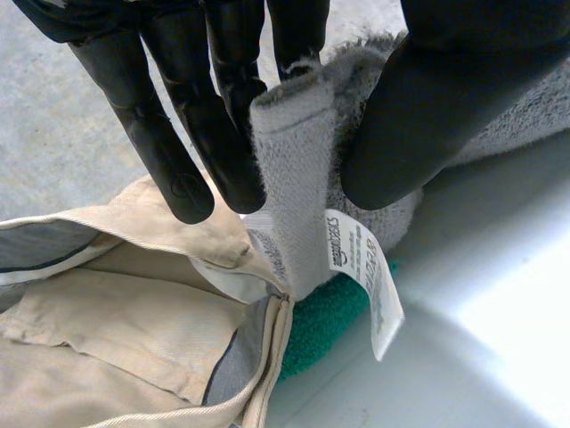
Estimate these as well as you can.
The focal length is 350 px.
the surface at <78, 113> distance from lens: 0.572 m
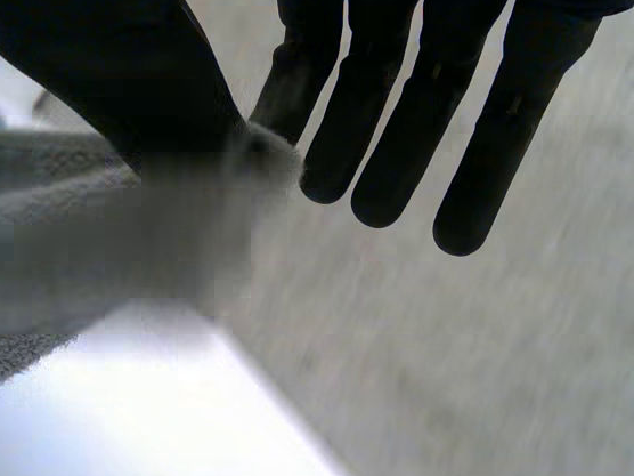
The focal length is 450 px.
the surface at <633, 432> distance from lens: 0.519 m
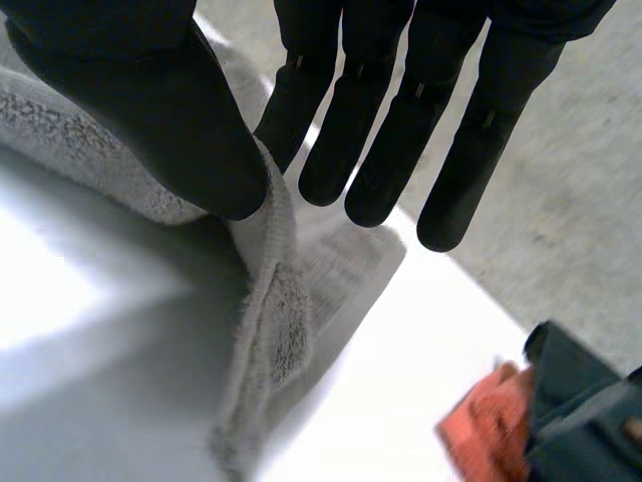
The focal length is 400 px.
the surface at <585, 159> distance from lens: 0.524 m
